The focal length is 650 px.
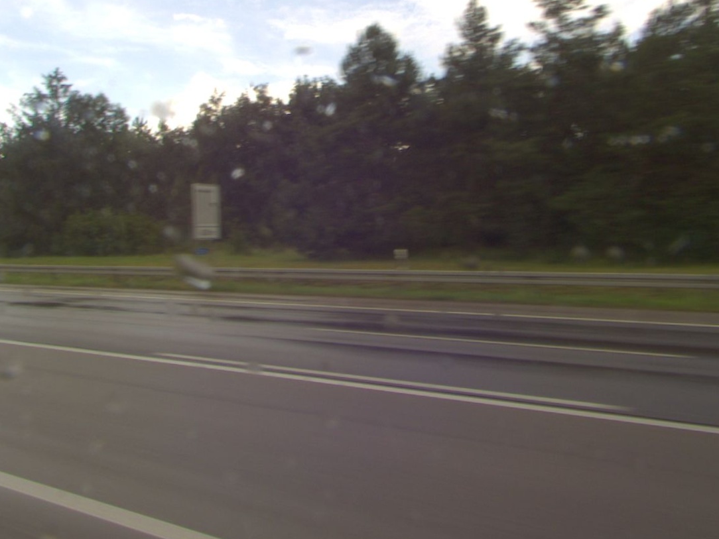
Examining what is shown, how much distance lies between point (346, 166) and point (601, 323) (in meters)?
19.1

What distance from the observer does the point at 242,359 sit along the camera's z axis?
8.52 m

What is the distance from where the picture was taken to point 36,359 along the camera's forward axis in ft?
27.5

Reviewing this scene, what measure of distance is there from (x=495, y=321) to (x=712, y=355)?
4.33m

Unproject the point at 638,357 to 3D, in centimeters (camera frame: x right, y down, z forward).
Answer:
(365, 110, 883)

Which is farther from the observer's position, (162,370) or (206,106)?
(206,106)

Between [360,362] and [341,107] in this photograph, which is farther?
[341,107]

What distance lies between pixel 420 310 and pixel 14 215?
1515 inches

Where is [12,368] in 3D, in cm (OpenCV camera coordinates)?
(-426, 117, 782)

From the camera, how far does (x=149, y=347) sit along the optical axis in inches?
374

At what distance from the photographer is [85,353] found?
9030mm

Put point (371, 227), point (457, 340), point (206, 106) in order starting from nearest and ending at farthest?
point (457, 340) → point (371, 227) → point (206, 106)

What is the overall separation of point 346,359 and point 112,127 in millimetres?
47487

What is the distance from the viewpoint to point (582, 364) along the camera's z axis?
27.3 ft

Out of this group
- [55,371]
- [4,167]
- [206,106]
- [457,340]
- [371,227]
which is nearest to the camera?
[55,371]

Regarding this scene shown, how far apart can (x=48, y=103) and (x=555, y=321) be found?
147 feet

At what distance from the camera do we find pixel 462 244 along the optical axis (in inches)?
1450

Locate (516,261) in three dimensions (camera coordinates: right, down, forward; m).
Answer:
(6.63, -0.35, 28.09)

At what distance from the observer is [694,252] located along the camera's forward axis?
27865 mm

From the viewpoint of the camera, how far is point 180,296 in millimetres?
19365

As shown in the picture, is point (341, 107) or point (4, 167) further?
point (4, 167)

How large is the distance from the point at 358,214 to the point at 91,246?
810 inches

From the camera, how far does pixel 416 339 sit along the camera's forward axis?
10378 millimetres
